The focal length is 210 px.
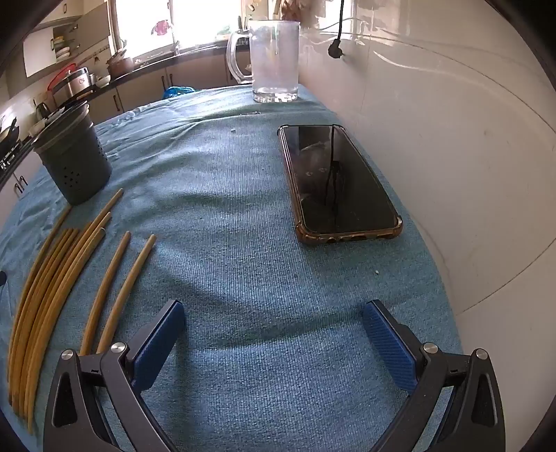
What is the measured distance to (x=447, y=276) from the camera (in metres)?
0.230

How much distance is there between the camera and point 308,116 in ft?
0.835

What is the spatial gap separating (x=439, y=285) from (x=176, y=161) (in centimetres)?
25.5

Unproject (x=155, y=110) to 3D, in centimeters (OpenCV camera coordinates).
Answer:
(-23.6, -25.9, 31.9)

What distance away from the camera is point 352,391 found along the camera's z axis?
82mm

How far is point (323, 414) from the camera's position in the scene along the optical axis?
0.076m

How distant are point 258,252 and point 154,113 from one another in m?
0.375

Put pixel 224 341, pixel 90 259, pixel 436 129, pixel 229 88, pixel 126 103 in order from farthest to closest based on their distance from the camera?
pixel 126 103
pixel 229 88
pixel 436 129
pixel 90 259
pixel 224 341

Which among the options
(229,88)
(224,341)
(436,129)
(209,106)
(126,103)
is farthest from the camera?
(126,103)

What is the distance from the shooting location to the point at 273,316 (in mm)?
108

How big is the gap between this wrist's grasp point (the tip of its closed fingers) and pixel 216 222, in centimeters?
6.6

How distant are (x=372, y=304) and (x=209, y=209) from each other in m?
0.126

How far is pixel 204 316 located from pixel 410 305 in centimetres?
12.2

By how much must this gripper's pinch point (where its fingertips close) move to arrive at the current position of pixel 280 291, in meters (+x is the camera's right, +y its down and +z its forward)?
(0.003, -0.008, -0.013)

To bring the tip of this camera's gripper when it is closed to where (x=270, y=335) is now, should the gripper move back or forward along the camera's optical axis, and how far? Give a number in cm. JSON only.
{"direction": "back", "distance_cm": 2.7}

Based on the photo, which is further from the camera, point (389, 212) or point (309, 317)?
point (389, 212)

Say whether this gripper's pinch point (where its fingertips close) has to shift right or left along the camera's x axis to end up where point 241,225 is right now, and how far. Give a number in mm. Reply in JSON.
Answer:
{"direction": "left", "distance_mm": 23}

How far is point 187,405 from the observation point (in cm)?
7.7

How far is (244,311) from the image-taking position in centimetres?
11.0

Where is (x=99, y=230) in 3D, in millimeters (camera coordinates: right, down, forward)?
(-148, -8, 137)

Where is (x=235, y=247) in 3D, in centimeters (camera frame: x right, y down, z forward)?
(-2.4, 0.4, 13.4)

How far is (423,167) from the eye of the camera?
252 millimetres

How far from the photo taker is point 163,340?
7.8 centimetres

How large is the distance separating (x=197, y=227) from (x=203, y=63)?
4.280 feet

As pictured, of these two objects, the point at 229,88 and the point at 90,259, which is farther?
the point at 229,88

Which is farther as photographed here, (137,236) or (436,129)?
(436,129)

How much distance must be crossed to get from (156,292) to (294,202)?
109mm
